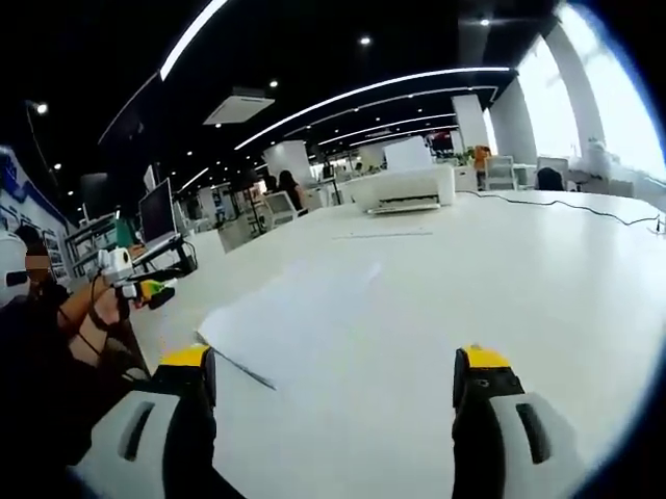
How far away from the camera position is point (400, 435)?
11.2cm

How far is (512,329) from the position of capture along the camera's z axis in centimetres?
16.2

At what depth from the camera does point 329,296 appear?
336 millimetres

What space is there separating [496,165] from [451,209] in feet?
8.234

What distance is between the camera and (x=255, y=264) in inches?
23.02

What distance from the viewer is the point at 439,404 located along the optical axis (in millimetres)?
125

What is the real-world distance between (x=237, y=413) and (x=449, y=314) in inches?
9.84

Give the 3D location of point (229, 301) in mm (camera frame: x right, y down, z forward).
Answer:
(-207, 98, 393)

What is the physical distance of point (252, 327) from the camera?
0.964ft

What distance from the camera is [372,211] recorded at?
778mm

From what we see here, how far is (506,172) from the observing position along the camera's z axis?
6.889 ft

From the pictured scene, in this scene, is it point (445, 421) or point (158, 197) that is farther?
point (158, 197)

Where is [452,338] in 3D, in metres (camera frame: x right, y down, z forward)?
(0.121, 0.087, 0.188)

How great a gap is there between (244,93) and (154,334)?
3.419 m

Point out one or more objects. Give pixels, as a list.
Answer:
- thin cable (575, 207)

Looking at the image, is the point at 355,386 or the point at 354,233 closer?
the point at 355,386

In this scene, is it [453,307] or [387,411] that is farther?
[453,307]

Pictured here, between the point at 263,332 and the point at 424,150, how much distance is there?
1017 millimetres
